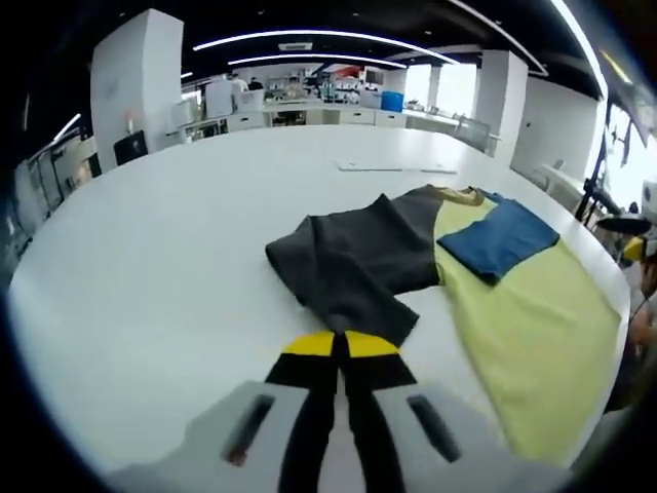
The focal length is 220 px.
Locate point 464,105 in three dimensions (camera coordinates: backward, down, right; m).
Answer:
(-3.677, -3.188, 2.962)

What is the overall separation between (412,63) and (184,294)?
7.285 m

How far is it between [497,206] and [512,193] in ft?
0.645

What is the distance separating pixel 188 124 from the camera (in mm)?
1723

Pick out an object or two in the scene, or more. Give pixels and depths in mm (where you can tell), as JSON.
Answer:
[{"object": "tan collar", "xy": [452, 192], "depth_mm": 340}, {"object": "round white table", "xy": [154, 257], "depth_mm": 194}, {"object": "thin white strip", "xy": [395, 166], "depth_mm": 440}, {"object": "yellow template", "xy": [534, 329]}]

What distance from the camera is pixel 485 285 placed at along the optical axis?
182mm

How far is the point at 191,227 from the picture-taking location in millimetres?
243

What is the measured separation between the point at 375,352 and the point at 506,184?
633mm

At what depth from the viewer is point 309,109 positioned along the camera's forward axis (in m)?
2.007

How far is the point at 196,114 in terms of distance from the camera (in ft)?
5.791

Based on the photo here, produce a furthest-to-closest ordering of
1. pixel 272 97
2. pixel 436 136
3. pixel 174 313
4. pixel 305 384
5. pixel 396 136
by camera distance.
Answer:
pixel 272 97
pixel 436 136
pixel 396 136
pixel 174 313
pixel 305 384

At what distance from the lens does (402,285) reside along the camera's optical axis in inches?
7.23

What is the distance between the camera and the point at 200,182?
0.361 meters

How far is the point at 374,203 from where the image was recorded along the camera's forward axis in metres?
0.275

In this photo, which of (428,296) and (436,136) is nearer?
(428,296)

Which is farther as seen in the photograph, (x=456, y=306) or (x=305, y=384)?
(x=456, y=306)

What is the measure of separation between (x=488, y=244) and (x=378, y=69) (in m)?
7.015

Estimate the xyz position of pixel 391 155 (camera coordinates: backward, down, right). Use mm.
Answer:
(-512, -220, 138)
